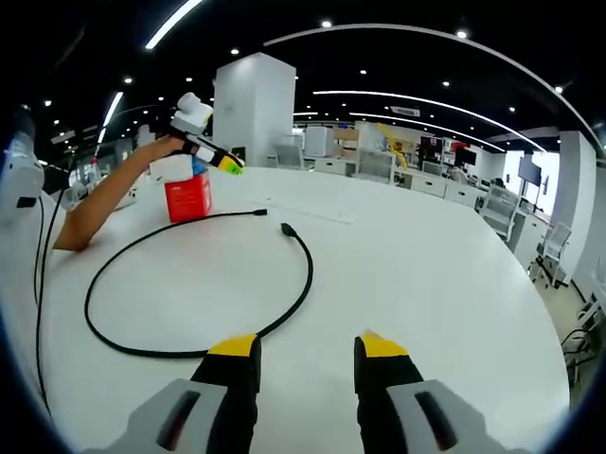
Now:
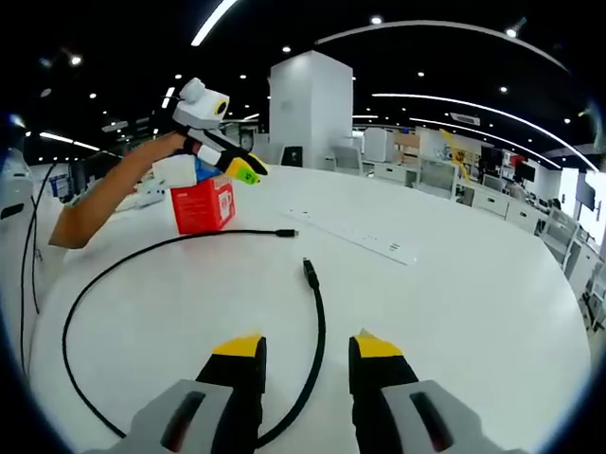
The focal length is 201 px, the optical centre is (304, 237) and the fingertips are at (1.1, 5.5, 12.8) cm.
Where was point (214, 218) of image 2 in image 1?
[202, 205]
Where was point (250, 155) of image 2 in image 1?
[230, 154]
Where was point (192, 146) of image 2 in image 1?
[191, 147]
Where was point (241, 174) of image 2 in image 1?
[230, 168]
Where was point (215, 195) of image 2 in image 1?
[203, 187]
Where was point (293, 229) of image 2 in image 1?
[265, 209]
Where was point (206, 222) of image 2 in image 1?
[195, 210]
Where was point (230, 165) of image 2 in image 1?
[221, 162]
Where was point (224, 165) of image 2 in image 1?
[217, 162]
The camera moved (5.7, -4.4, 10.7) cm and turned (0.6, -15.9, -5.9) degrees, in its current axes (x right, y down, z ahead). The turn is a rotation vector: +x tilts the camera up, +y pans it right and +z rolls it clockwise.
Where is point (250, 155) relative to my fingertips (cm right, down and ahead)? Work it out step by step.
Same point in image 1: (230, 154)
Lens distortion: too large to triangulate
Depth ≈ 29.4 cm
Right of the camera ≈ -8.7 cm
Down from the camera ≈ -13.2 cm
Offset = (right, down, depth) − fingertips = (-8.7, -13.2, 29.4) − (1.1, 5.5, 12.8) = (-9.8, -18.7, 16.6) cm
Between the fingers? no
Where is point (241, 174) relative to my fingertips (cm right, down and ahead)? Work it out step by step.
Same point in image 1: (230, 168)
Lens distortion: too large to triangulate
Depth ≈ 25.3 cm
Right of the camera ≈ -8.5 cm
Down from the camera ≈ -8.6 cm
Offset = (right, down, depth) − fingertips = (-8.5, -8.6, 25.3) − (1.1, 5.5, 12.8) = (-9.6, -14.1, 12.5) cm
Between the fingers? no
